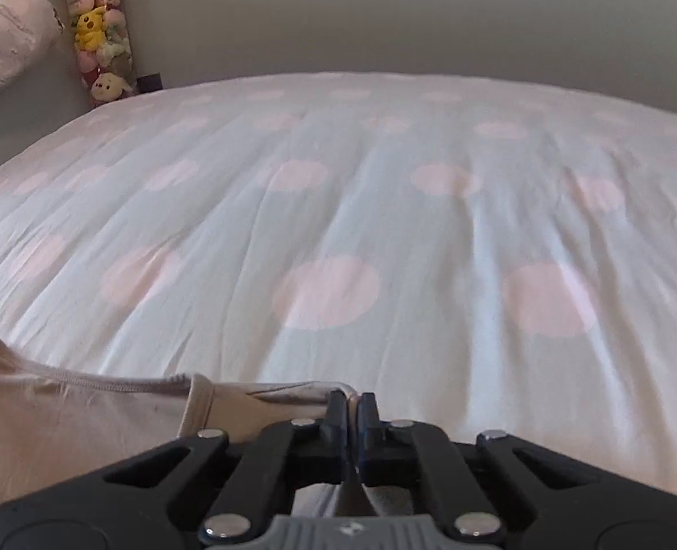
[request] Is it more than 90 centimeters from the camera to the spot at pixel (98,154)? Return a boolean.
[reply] False
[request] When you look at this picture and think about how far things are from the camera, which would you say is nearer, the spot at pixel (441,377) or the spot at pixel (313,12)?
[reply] It looks like the spot at pixel (441,377) is nearer.
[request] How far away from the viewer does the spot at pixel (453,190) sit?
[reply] Approximately 37.0 centimeters.
